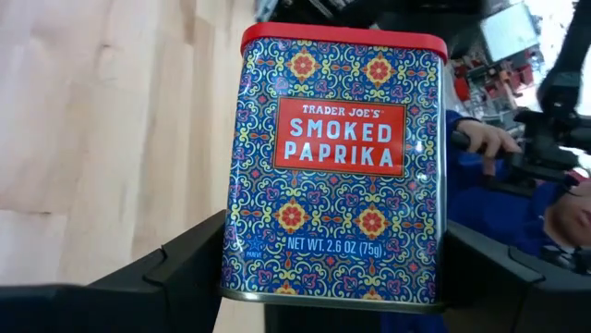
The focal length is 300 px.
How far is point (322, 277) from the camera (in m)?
0.075
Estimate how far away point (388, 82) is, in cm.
8.4
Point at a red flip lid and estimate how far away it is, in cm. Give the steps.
Position in the image: (372, 37)
Opposite edges: (243, 36), (445, 46)
Span in pixels = sqrt((445 - 243)**2 + (46 - 36)**2) = 202 px
True span ~ 5.9 cm
Depth = focal length * true span / span in pixels = 300 * 5.9 / 202 = 8.8 cm
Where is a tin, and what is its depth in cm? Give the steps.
Position in the image: (335, 217)
Opposite edges: (329, 306), (349, 28)
Span in pixels = sqrt((349 - 329)**2 + (306 - 28)**2) = 279 px
True span ~ 7.6 cm
Depth = focal length * true span / span in pixels = 300 * 7.6 / 279 = 8.2 cm
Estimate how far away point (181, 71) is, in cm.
32.2
